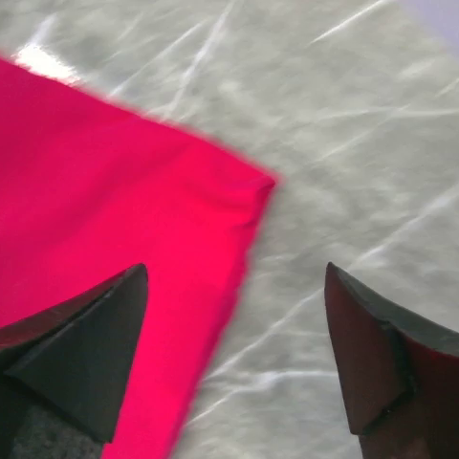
(1) How much more forward travel do the fingers need to be level with the red cloth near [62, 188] in centimetres? Just the number.
Solution: 9.5
(2) hmm, the red cloth... left of my hand or right?
Solution: left
